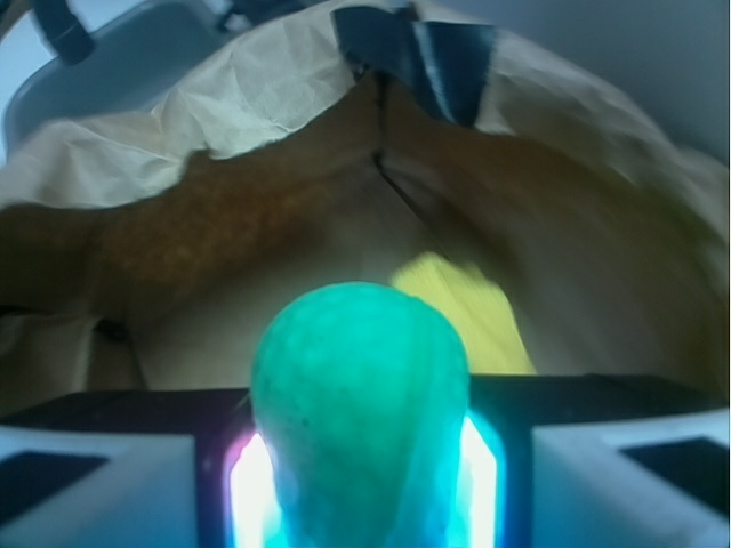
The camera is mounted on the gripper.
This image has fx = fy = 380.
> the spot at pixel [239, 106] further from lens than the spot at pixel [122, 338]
no
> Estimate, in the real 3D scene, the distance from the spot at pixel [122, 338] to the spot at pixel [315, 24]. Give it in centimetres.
15.5
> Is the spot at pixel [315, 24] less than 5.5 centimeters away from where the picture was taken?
no
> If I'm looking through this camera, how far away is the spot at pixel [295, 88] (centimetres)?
8.0
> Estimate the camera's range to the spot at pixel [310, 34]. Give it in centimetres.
7.6
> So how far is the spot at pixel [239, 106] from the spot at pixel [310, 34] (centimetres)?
2.1
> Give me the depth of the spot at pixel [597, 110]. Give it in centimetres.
7.9
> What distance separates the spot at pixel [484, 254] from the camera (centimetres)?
17.4
